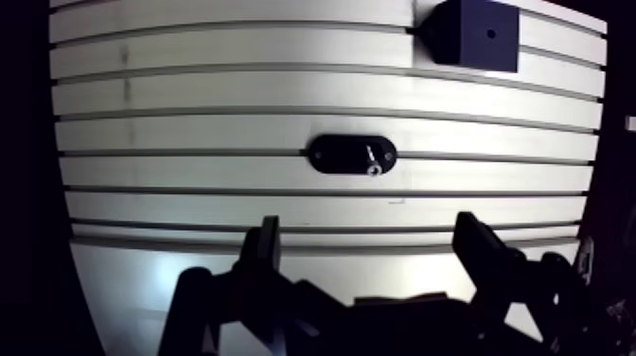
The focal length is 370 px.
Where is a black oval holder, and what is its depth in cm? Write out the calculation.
Position in the image: (331, 152)
Edge pixels: (350, 173), (351, 134)
Size in pixels = √((351 - 350)² + (173 - 134)²) = 39 px
True size ≈ 4.5 cm
Depth = focal length × true size / size in pixels = 370 × 4.5 / 39 = 42.7 cm
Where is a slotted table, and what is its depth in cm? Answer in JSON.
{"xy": [189, 89], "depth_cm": 40.2}
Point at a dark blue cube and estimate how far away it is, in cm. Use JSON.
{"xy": [472, 34], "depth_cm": 32.0}
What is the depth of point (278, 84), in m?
0.403
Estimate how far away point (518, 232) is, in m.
0.468
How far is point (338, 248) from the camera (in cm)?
46.8
